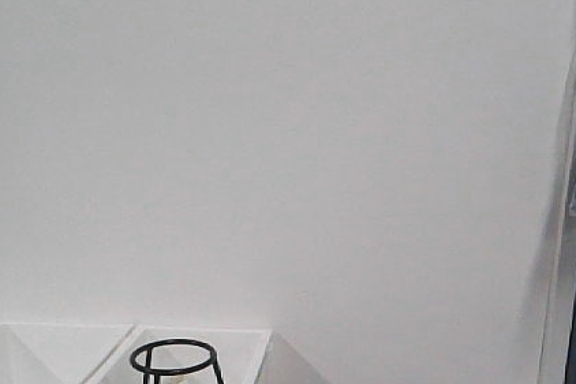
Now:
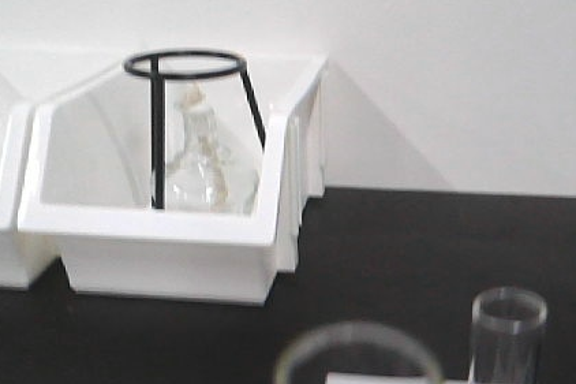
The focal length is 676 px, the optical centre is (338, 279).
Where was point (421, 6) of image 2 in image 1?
[337, 298]
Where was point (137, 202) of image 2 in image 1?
out of view
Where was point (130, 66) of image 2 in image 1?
[133, 359]
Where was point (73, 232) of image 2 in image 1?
out of view
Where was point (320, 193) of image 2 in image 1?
out of view
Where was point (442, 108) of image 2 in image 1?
[355, 364]
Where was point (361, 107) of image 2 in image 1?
[296, 362]
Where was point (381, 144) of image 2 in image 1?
out of view
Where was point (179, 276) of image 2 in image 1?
out of view
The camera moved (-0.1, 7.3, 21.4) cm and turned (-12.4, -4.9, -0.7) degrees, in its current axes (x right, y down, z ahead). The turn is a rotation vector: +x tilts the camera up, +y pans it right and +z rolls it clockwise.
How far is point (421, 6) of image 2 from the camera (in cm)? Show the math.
Match in image 1: (337, 298)
Lens distortion: small
With the camera's turn undone = (337, 298) rotated by (12.4, 4.9, 0.7) degrees = (396, 150)
Parallax in y = 150 − 6 = 144 px
Pixels from centre = 150 − 279 = -129 px
Depth = (focal length × move down − pixels from centre × move ahead) ÷ parallax = (676 × 7.3 − (-129) × 21.4) ÷ 144 = (4934.8 − (-2760.6)) ÷ 144 = 7695.4 ÷ 144 = 53.4 cm
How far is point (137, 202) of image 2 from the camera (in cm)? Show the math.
Match in image 1: out of view, so can't triangulate
Depth ≈ 54.0 cm
